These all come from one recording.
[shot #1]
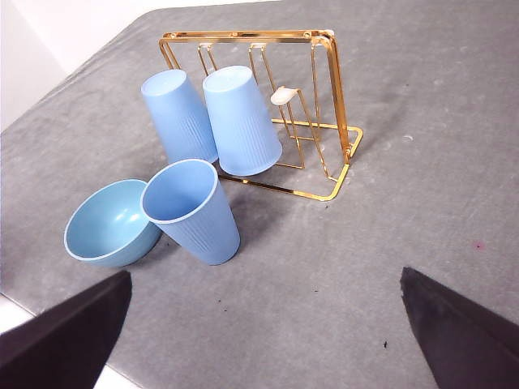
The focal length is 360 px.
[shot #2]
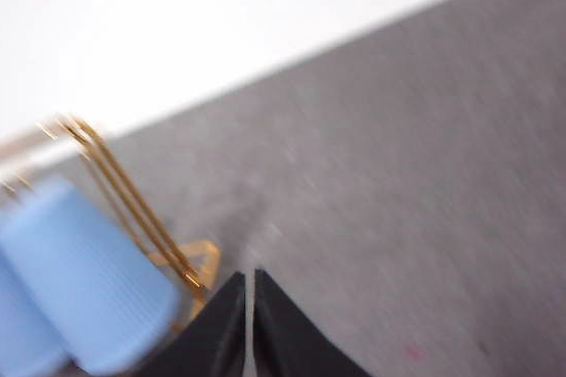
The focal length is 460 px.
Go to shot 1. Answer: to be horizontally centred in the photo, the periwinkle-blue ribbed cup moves right.
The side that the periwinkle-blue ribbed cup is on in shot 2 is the left.
